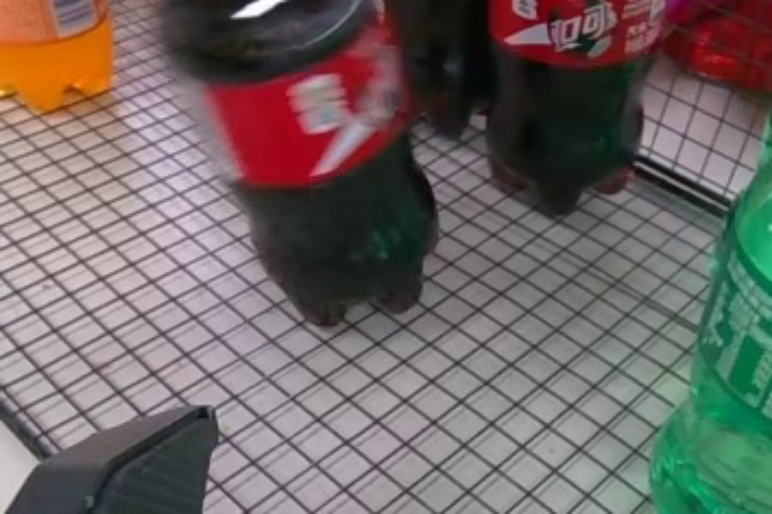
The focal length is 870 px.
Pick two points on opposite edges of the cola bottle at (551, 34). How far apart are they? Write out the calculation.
Actual span ≈ 5.9 cm
Edges: (491, 29), (658, 44)
Span in the image = √((658 - 491)² + (44 - 29)²) = 168 px
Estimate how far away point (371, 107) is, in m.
0.237
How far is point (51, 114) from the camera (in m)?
0.374
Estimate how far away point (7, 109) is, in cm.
37.4
